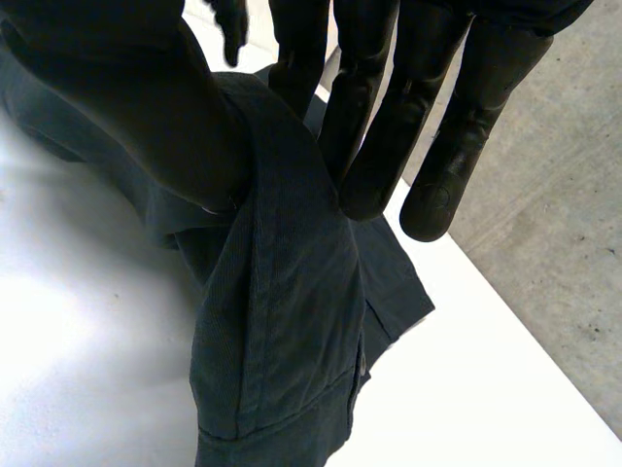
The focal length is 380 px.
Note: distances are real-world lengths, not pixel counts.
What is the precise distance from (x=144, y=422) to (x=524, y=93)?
2.332 ft

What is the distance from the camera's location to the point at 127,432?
20.1 centimetres

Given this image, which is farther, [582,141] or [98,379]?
[582,141]

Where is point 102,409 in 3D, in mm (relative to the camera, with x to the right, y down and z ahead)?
(-109, 95, 202)

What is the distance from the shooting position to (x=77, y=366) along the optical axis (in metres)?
0.209

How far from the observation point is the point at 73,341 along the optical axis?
216 mm

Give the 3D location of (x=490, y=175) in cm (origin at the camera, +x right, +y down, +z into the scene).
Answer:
(32.2, -9.7, 67.3)

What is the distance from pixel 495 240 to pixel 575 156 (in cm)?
17.7

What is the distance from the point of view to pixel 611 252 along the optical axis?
0.549 m

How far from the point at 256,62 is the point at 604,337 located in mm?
758

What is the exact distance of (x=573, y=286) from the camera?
0.579 meters

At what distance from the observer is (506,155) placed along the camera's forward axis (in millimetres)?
656

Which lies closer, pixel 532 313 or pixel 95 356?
pixel 95 356

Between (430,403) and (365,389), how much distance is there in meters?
0.075

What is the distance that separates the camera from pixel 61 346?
211mm

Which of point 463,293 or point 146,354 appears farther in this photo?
point 463,293

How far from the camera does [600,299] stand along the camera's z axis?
556 mm

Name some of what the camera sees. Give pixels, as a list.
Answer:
- cloth [282,321]
